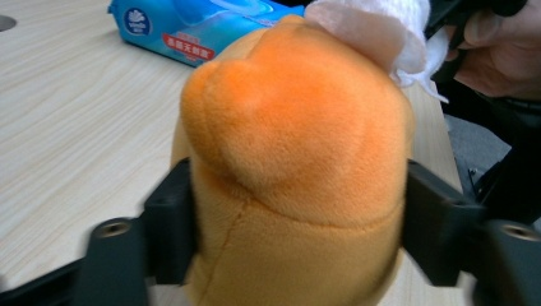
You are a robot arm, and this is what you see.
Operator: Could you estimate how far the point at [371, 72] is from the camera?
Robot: Estimated at 76 mm.
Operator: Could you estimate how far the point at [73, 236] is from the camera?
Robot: Estimated at 160 mm.
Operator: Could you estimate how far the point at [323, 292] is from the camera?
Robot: Estimated at 74 mm.
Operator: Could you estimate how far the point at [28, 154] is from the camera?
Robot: Estimated at 193 mm.
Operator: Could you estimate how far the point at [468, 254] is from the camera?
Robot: Estimated at 72 mm.
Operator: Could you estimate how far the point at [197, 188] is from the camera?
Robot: Estimated at 76 mm.
